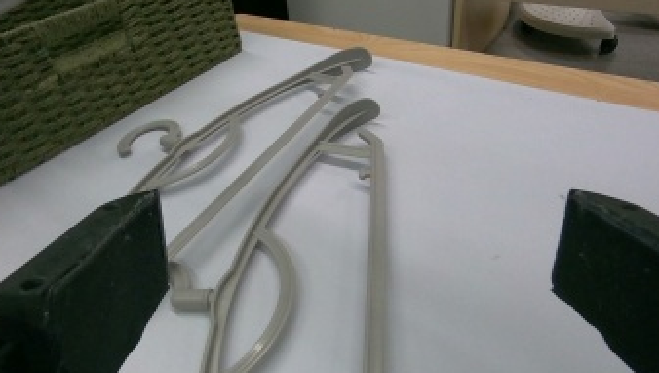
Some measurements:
- the surface at (463, 176) depth (from camera): 0.334 m
- the surface at (562, 307) distance from lens: 0.242 m
- the surface at (560, 168) depth (from camera): 0.327 m
- farthest of the surface at (377, 174) and the surface at (170, 352): the surface at (377, 174)
- measured depth of the surface at (513, 280): 0.259 m
- distance camera to the surface at (353, 81): 0.473 m
